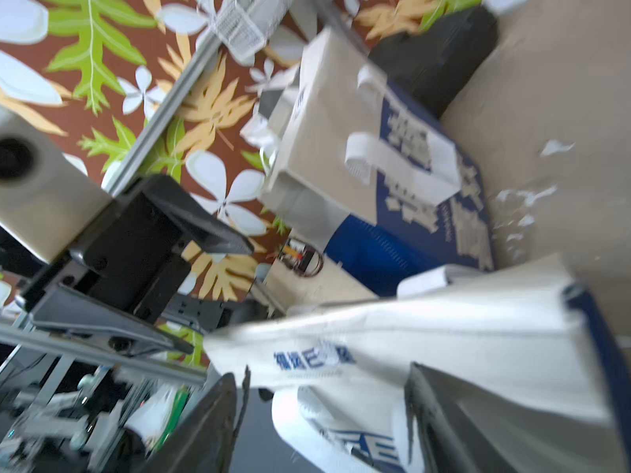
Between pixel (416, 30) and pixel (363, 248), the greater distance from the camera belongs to pixel (416, 30).
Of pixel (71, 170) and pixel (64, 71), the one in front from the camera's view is pixel (71, 170).
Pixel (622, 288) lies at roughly 22.5 centimeters from the camera.
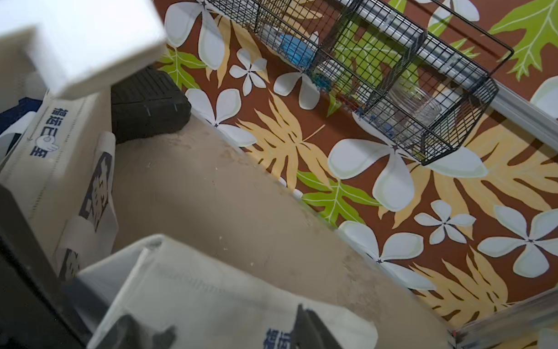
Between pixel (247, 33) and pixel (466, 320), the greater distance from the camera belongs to pixel (466, 320).
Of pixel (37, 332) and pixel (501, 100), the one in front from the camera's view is pixel (37, 332).
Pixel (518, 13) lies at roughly 52.3 centimeters from the camera.
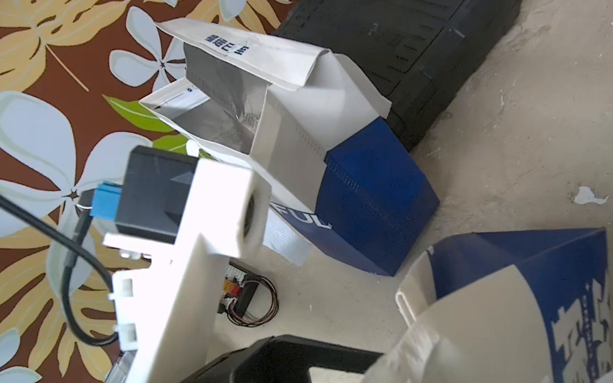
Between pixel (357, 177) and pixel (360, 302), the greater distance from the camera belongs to pixel (360, 302).
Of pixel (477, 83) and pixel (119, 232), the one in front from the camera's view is pixel (119, 232).
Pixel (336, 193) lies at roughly 34.5 centimeters from the camera.
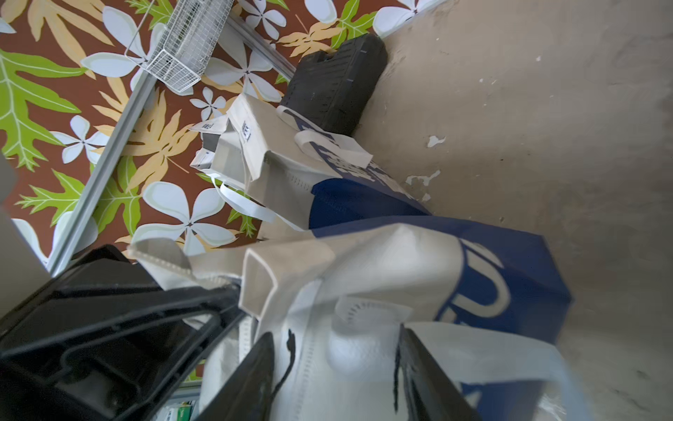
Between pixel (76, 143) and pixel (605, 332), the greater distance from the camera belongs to pixel (76, 143).
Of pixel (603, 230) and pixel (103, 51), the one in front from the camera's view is pixel (603, 230).
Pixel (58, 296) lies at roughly 10.6 centimeters from the camera.
